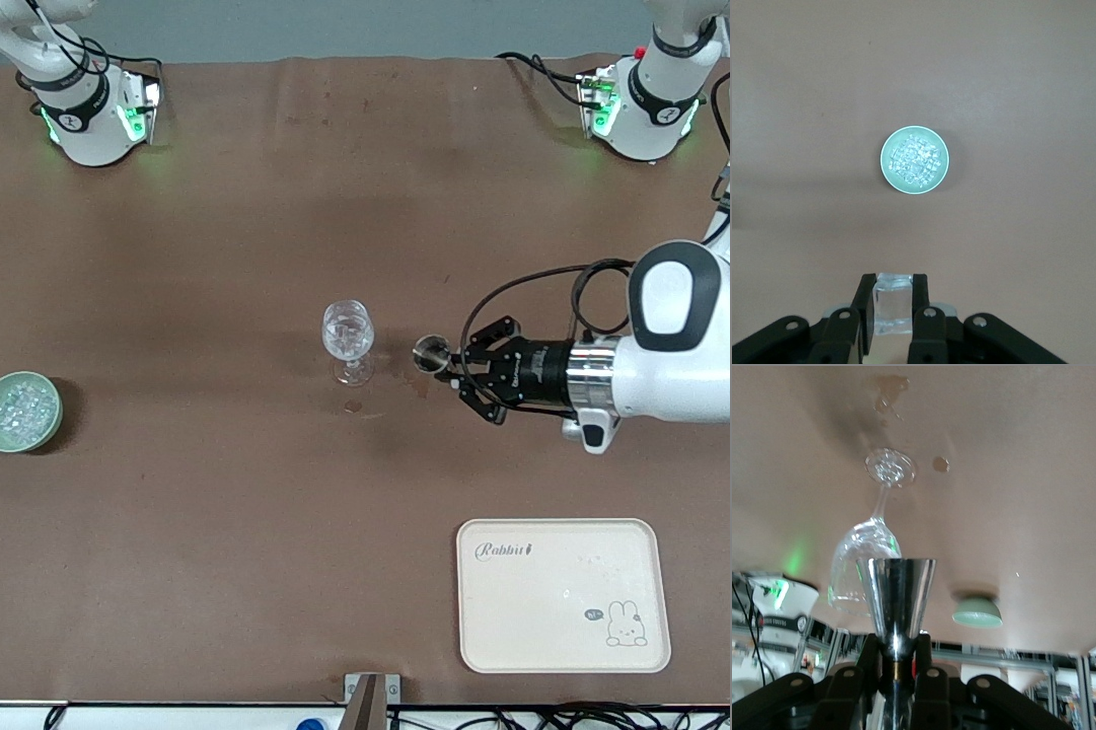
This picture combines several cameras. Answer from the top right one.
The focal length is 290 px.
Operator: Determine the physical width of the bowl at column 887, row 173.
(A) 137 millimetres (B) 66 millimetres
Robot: (A)
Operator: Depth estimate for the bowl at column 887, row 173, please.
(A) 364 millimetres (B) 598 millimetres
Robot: (B)
